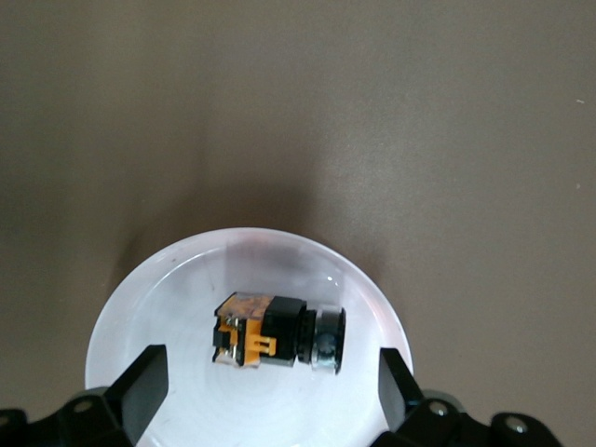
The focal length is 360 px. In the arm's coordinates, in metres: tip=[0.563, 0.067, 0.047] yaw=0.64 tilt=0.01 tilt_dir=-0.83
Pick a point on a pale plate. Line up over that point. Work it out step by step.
Pale plate: at (270, 405)
Going straight down, the gripper lands at: (278, 341)
Error right in the image ≈ -0.008 m
Error up in the image ≈ -0.058 m
Image right, in the arm's axes = (cos(yaw), sin(yaw)) = (cos(0.64), sin(0.64)) = (0.802, 0.597)
Image up, in the arm's axes = (-sin(yaw), cos(yaw)) = (-0.597, 0.802)
Move = error right × image right + error up × image up = -0.008 × (0.802, 0.597) + (-0.058) × (-0.597, 0.802) = (0.028, -0.051) m
New position = tip + move = (0.563, 0.067) + (0.028, -0.051) = (0.591, 0.016) m
Distance to move = √(0.028² + (-0.051)²) = 0.058 m
Already lined up (within 0.02 m)? 0.058 ≥ 0.02, so no
